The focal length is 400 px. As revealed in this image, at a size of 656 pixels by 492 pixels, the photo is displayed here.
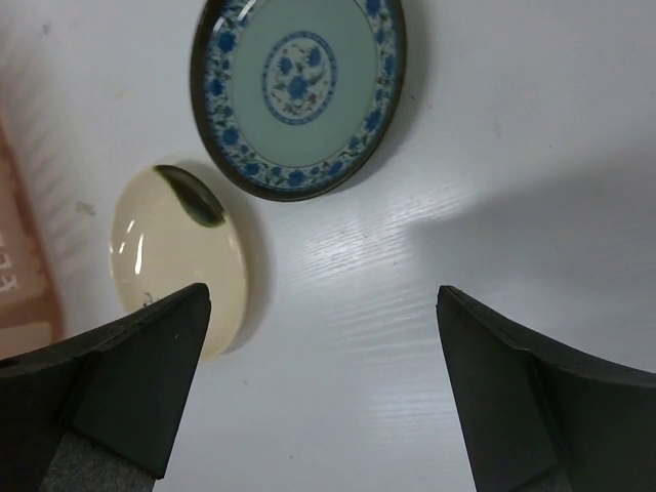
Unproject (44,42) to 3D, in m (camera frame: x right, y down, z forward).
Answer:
(-0.274, -0.188, 0.373)

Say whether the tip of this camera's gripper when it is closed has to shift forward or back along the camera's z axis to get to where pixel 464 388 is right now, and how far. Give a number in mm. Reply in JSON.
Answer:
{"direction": "back", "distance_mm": 33}

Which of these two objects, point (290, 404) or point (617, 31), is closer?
point (617, 31)

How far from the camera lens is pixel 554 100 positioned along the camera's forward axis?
0.595 feet

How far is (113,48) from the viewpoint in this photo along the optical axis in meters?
0.326

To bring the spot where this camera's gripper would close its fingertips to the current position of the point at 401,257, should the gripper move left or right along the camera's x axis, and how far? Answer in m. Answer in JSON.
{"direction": "right", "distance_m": 0.042}

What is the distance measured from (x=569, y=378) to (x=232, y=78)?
26.2 centimetres

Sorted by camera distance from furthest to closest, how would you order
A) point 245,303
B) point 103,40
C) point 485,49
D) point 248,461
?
point 103,40 > point 248,461 > point 245,303 > point 485,49

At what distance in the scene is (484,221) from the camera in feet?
0.666

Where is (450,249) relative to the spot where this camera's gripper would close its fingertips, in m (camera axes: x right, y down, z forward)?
(0.066, -0.016, 0.064)

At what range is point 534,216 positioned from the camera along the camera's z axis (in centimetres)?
19.2

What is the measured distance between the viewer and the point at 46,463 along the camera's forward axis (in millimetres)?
69

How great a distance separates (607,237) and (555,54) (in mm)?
85

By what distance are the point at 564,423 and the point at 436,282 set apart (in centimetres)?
15.5

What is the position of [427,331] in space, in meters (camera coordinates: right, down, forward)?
(0.051, 0.050, 0.225)

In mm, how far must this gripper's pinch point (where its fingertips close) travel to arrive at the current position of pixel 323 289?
107

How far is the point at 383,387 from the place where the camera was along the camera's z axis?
0.799 feet

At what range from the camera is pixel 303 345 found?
0.270 m

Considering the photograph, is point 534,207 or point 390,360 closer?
point 534,207

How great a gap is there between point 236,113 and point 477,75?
15.3cm

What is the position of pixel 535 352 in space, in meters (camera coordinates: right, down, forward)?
(0.042, 0.023, 0.084)

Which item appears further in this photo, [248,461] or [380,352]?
[248,461]

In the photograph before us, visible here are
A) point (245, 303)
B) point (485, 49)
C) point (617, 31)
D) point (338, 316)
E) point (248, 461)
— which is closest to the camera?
point (617, 31)

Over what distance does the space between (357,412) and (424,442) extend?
4.5cm

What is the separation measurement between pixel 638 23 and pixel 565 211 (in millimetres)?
81

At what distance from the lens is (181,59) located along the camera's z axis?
29.1cm

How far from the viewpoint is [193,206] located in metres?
0.296
